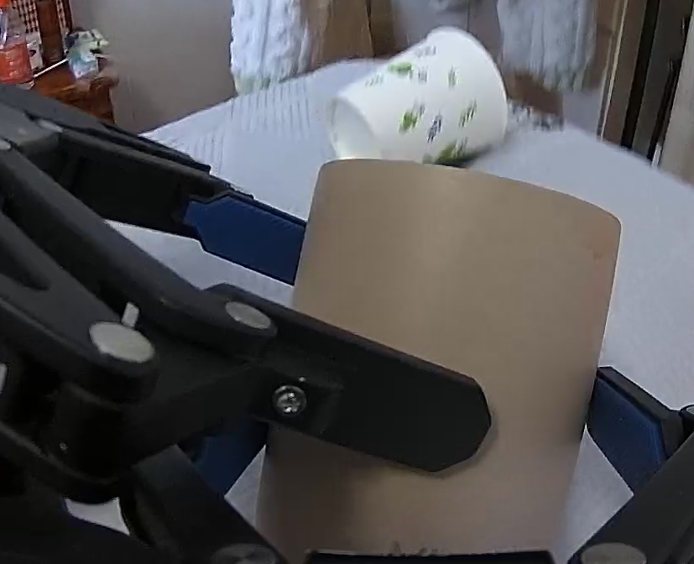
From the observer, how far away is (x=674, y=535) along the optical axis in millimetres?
57

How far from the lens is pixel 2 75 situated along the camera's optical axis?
0.892 metres

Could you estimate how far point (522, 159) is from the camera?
1.146 feet

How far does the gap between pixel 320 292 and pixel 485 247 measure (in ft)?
0.110

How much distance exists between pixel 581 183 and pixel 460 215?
0.246m

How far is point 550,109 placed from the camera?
1.168 metres

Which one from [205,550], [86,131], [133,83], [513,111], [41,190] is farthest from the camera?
[133,83]

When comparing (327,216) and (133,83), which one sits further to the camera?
(133,83)

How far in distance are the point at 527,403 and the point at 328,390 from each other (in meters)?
0.038

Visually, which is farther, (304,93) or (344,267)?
(304,93)

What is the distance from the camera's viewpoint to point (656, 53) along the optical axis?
0.873m

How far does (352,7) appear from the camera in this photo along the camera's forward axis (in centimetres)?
139.3

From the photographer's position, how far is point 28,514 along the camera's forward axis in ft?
0.209

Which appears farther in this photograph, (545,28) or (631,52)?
(631,52)

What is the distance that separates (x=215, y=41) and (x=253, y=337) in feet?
5.007

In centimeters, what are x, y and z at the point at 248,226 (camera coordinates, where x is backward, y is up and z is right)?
(-18.2, 1.6, -2.9)

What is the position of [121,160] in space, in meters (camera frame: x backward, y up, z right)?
(-0.158, 0.031, -0.061)

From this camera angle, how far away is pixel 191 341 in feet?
0.262

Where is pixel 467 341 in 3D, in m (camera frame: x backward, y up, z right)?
(-0.106, -0.010, 0.021)

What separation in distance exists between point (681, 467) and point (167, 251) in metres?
0.265

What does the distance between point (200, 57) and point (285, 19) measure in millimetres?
627

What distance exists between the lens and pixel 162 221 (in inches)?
6.89

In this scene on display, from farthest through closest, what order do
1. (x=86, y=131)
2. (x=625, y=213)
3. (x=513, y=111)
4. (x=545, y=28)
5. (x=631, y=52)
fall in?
(x=631, y=52) > (x=545, y=28) > (x=513, y=111) > (x=625, y=213) > (x=86, y=131)
